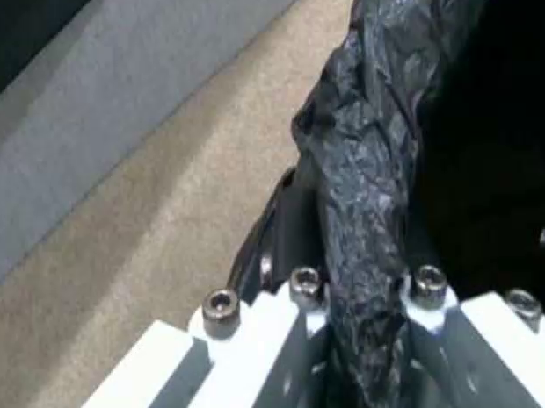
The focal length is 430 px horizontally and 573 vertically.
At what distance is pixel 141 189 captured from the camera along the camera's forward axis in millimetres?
520

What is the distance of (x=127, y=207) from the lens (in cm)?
51.1

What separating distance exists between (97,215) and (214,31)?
0.220 metres

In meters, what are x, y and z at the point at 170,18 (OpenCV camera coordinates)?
(-0.112, -0.154, 0.473)

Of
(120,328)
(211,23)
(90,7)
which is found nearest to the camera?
(90,7)

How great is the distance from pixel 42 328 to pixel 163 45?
0.260m

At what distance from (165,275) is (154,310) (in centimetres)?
3.0

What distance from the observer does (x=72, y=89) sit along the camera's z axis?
1.386 feet

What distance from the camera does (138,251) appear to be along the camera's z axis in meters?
0.488

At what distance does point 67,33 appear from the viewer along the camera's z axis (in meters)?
0.388

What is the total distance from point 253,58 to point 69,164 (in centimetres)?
26.2

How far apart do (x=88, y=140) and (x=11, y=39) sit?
151 millimetres

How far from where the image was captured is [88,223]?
505mm

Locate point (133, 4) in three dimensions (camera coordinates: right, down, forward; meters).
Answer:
(-0.138, -0.150, 0.429)

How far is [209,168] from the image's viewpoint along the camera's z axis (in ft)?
1.729

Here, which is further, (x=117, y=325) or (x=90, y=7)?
(x=117, y=325)

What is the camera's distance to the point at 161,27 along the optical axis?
0.472 meters

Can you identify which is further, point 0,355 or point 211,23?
point 211,23

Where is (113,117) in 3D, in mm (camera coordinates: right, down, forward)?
(-175, -73, 481)

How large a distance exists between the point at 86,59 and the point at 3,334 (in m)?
0.231

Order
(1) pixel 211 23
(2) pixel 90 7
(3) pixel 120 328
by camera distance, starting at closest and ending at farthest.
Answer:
(2) pixel 90 7
(3) pixel 120 328
(1) pixel 211 23

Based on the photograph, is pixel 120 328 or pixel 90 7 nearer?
pixel 90 7

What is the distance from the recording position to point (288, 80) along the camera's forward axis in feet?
1.902
